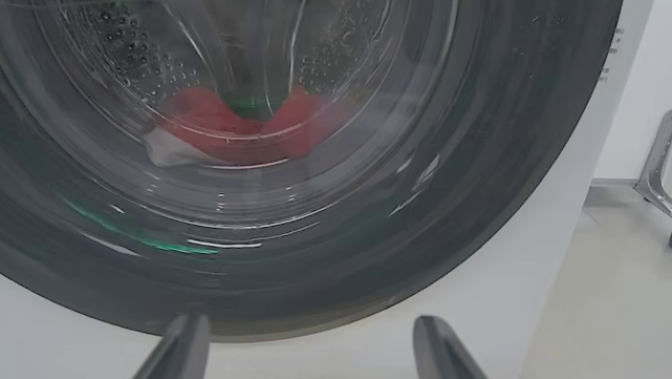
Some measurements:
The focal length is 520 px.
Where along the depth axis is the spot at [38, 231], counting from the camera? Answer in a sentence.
The z-distance from the camera to the spot at [38, 231] is 34.1 cm.
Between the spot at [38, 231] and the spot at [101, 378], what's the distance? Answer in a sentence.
As the crow flies, the spot at [38, 231] to the spot at [101, 378] is 16.7 cm.
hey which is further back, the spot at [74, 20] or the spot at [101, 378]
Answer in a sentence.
Between the spot at [74, 20] and the spot at [101, 378], the greater distance from the camera belongs to the spot at [101, 378].
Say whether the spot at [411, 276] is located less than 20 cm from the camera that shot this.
no
